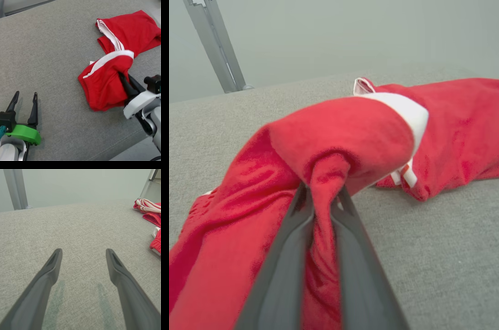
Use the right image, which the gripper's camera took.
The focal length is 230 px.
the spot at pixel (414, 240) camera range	18cm.
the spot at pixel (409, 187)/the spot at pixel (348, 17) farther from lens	The spot at pixel (348, 17).
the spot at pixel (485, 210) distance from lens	19cm.
